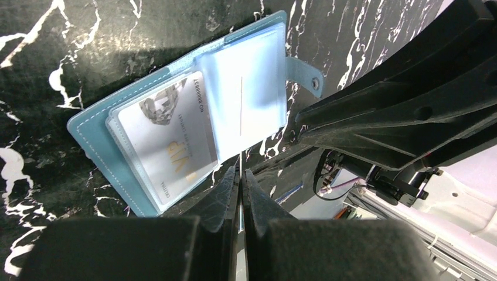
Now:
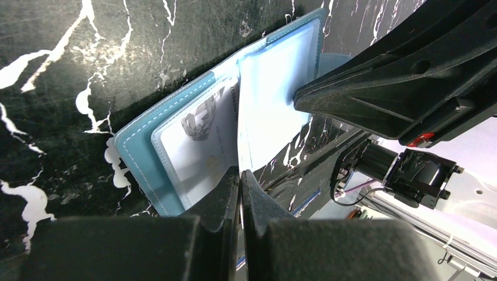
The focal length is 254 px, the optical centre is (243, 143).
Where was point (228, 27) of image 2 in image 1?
[194, 21]
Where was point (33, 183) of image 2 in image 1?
[10, 146]
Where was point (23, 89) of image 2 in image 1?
[1, 65]
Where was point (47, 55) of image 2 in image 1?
[23, 38]
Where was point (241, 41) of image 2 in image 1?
[209, 35]
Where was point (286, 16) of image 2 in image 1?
[255, 13]
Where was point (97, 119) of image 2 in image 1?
[69, 96]
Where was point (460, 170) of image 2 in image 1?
[440, 172]
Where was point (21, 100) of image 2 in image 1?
[0, 75]
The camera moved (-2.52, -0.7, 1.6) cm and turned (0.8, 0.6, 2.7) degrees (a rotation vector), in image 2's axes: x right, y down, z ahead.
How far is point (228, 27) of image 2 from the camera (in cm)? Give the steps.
Same point in image 1: (194, 21)
Lens distortion: small
With the camera's turn undone = (194, 21) rotated by (-0.8, -0.6, -2.7) degrees = (186, 28)
Disparity in x = 186 - 228 = -42 px
Pixels from centre = 186 - 243 = -57 px
Depth = (focal length * move right - pixels from centre * move ahead) / disparity = (254 * (-2.52) - (-57) * 1.6) / (-42) = (-640.08 - (-91.2)) / (-42) = -548.88 / (-42) = 13.1 cm
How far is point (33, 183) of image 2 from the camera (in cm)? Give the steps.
Same point in image 1: (10, 146)
Lens distortion: small
With the camera's turn undone = (10, 146) rotated by (-0.8, -0.6, -2.7) degrees = (5, 161)
Disparity in x = 5 - 33 = -28 px
Pixels from centre = 5 - 243 = -238 px
Depth = (focal length * move right - pixels from centre * move ahead) / disparity = (254 * (-2.52) - (-238) * 1.6) / (-28) = (-640.08 - (-380.8)) / (-28) = -259.28 / (-28) = 9.3 cm
